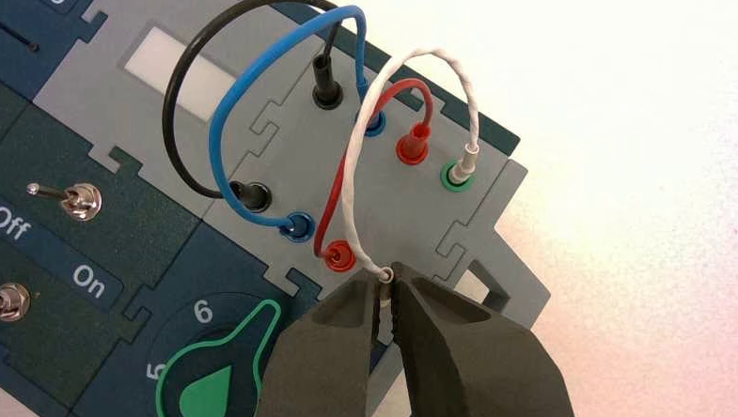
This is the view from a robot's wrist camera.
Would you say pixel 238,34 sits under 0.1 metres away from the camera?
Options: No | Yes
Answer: No
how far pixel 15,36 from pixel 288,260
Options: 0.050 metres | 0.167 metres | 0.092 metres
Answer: 0.167 metres
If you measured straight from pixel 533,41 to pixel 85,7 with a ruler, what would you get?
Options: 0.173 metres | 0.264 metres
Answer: 0.264 metres
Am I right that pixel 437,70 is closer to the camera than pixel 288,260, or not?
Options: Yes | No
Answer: No
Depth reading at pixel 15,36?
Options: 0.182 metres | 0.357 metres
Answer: 0.182 metres
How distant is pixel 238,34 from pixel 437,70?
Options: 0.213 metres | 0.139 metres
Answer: 0.139 metres
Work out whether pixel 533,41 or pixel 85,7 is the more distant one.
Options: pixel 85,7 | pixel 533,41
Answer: pixel 533,41
